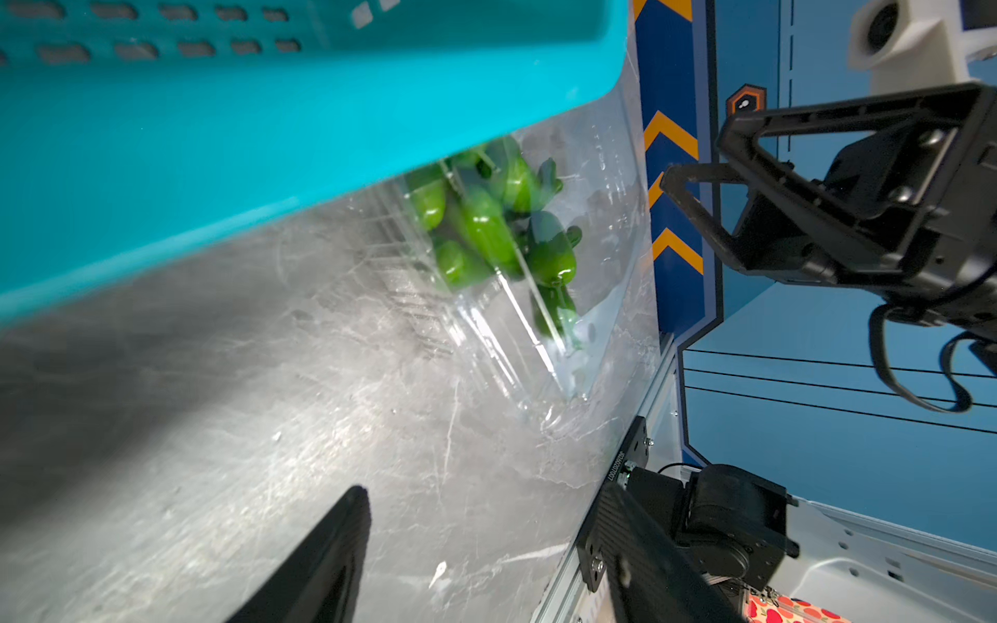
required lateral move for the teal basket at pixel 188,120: Left
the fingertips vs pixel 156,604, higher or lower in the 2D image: Higher
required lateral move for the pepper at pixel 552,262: Right
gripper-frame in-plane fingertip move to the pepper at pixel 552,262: Right 0.032 meters and up 0.027 meters
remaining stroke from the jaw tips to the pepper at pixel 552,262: 0.104 meters
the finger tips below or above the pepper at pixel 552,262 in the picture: Below
